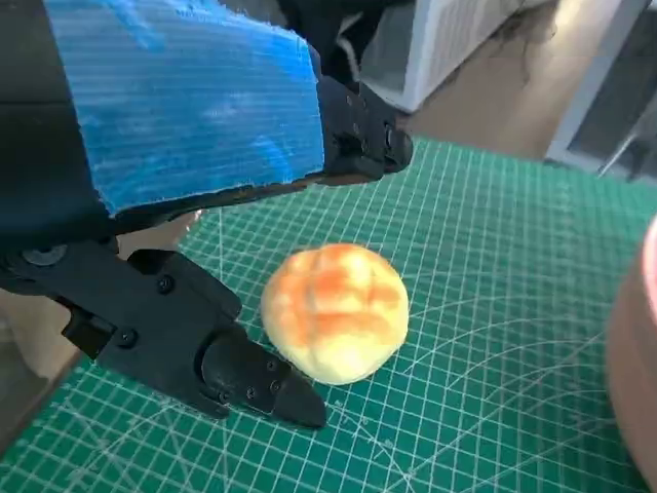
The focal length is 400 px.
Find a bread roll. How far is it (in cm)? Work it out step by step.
Position in the image: (334, 307)
Opposite edges: (286, 260), (386, 359)
Size in pixels = sqrt((386 - 286)^2 + (359 - 260)^2) = 141 px
Physical size ≈ 7.5 cm
Distance from the camera = focal length * physical size / size in pixels = 400 * 7.5 / 141 = 21.3 cm
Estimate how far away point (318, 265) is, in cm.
21.2
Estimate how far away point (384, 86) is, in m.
1.622
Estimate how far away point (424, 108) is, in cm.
158.8
